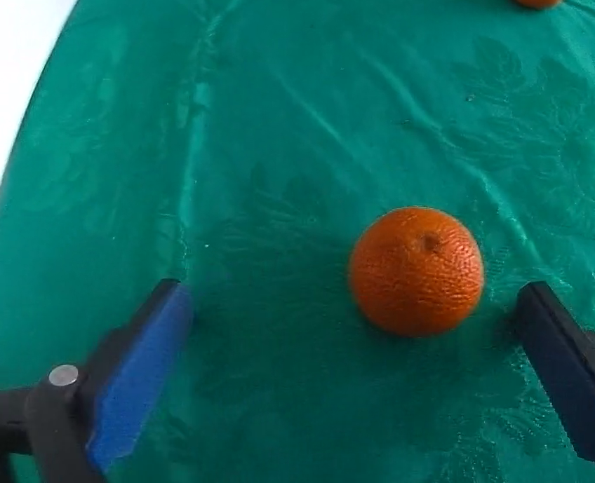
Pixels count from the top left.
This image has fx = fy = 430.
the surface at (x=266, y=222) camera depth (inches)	5.4
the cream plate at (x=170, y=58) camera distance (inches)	cream plate not visible
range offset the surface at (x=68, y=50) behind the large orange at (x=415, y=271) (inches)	4.0
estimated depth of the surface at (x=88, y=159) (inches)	6.2
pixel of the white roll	not in the image
